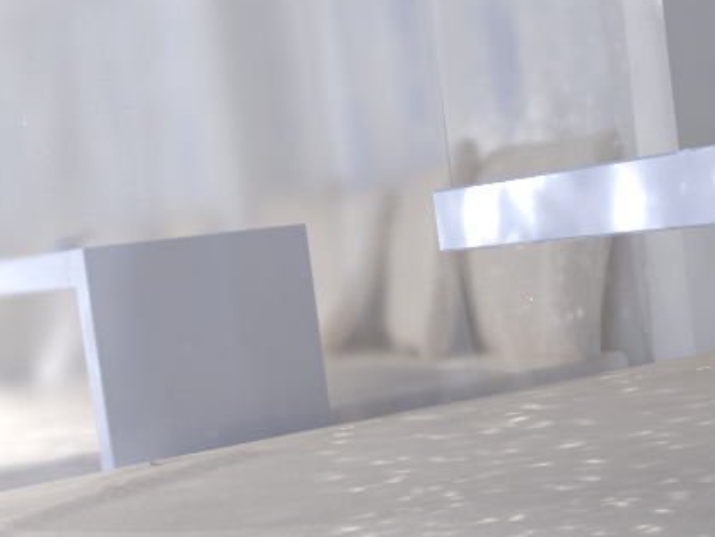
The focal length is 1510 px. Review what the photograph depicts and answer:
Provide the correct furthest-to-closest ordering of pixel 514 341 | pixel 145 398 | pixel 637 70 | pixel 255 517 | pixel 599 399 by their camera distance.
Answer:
pixel 637 70 > pixel 514 341 > pixel 145 398 > pixel 599 399 > pixel 255 517

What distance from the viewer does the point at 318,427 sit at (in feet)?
8.99

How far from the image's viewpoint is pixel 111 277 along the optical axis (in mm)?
2573

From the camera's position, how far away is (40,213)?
2552 mm

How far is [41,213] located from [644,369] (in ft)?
3.67

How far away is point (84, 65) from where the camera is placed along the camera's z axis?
2566 millimetres

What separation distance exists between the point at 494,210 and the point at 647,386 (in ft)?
3.57

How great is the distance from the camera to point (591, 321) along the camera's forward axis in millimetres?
3070

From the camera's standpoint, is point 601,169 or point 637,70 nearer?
point 601,169

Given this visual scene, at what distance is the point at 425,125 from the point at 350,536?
1.42m

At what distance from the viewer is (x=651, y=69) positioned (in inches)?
123

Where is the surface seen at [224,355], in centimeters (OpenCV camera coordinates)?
(-23, 15, 267)

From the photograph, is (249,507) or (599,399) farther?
(599,399)

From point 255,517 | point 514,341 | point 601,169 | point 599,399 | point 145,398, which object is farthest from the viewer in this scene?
point 514,341

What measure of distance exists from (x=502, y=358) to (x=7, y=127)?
995 millimetres

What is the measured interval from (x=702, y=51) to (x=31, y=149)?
4.57ft

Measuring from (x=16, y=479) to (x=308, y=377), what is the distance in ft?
1.76

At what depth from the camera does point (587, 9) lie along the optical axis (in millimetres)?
3074

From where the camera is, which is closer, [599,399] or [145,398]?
[599,399]

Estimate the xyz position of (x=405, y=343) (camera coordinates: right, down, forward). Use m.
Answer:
(0.09, 0.14, 2.84)

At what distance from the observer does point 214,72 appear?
2.68 meters

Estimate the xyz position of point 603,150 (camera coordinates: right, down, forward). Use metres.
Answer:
(0.50, -0.24, 3.08)

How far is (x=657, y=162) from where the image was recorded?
49.9 inches
